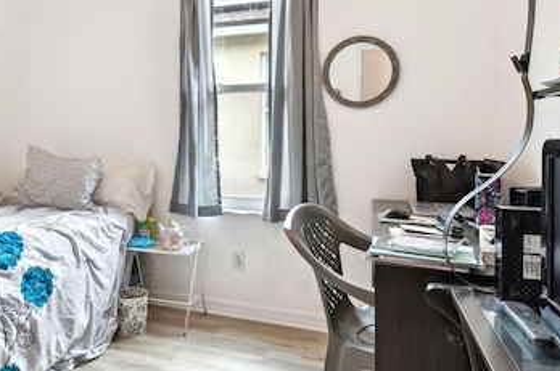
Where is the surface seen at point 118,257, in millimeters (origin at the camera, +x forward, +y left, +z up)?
(2565, 980, -435)

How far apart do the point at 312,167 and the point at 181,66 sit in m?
1.08

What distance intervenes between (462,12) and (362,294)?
71.7 inches

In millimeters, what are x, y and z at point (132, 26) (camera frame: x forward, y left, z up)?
(2902, 1054, 1140)

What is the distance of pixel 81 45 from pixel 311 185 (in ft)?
6.48

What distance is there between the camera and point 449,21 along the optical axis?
2.58m

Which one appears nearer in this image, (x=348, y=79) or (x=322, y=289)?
(x=322, y=289)

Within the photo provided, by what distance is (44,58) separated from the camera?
3080 mm

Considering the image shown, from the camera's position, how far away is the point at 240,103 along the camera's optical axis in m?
2.99

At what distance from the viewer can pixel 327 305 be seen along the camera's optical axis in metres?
1.78

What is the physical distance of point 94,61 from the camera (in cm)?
299

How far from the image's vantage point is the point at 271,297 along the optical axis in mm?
2949

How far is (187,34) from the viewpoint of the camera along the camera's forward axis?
9.04 feet

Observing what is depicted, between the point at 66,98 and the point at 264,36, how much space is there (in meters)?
1.58

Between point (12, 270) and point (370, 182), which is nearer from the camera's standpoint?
point (12, 270)

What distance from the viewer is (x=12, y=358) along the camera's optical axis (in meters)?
1.79

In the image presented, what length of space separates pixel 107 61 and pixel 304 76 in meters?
1.46

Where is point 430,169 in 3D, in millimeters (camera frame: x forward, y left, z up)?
(2530, -769, 101)

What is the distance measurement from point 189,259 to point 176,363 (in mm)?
812

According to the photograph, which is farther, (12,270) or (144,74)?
(144,74)

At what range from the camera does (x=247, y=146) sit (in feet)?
9.95
